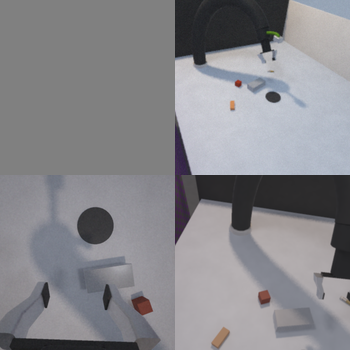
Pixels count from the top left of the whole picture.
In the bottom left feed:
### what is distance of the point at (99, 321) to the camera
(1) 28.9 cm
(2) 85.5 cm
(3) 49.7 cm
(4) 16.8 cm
1

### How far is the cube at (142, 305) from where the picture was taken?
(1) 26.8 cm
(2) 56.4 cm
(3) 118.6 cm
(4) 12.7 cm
1

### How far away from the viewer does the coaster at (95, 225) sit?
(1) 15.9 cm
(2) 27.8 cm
2

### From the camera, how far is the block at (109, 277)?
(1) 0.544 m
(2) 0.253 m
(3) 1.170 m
2

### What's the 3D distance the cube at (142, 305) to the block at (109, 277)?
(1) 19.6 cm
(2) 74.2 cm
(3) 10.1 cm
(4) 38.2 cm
3

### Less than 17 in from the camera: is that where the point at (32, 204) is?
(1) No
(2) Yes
2

